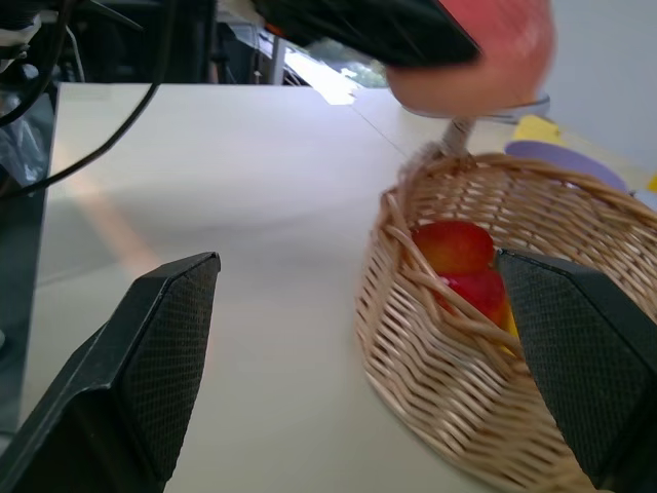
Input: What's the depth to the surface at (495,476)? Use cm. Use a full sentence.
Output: The z-distance from the camera to the surface at (495,476) is 20.1 centimeters.
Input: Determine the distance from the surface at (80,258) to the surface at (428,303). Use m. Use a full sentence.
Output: The distance from the surface at (80,258) to the surface at (428,303) is 0.248 meters.
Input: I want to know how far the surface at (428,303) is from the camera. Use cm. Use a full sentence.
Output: The distance between the lens and the surface at (428,303) is 17.9 centimeters.
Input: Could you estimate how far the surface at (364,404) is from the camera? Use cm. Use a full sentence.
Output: In this image, the depth of the surface at (364,404) is roughly 22.9 centimeters.
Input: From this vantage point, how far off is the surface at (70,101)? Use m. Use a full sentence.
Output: Looking through the camera, the surface at (70,101) is about 0.470 meters away.
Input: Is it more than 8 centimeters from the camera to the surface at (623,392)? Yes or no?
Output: no
